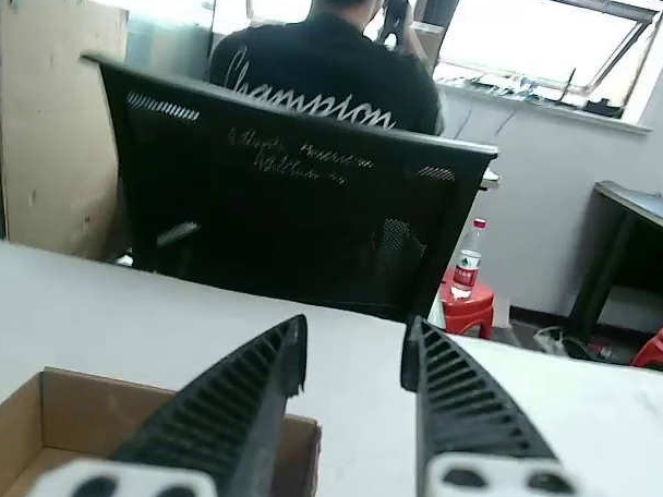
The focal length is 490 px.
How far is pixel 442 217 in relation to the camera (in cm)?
65.2

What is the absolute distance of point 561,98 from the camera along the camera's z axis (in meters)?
2.028

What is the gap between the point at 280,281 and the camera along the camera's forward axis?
724mm

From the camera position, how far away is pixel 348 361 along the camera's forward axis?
19.58 inches

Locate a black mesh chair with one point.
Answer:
(290,196)

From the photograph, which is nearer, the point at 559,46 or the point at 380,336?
the point at 380,336

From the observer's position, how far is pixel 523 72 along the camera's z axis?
202.6cm

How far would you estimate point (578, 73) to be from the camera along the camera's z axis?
1.998m

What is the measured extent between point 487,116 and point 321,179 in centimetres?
153.5

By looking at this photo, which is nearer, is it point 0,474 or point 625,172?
point 0,474

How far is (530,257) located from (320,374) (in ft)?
5.939

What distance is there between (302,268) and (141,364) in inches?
12.11

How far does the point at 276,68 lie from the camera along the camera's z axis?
722 mm

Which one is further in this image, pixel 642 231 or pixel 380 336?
pixel 642 231

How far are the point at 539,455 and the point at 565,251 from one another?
216.6 cm

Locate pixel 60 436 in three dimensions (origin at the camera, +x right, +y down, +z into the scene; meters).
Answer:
(-0.176, 0.122, 0.322)

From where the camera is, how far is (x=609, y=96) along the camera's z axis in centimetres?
200.0

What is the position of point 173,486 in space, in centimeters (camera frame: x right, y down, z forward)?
(-2.4, 3.6, 7.4)
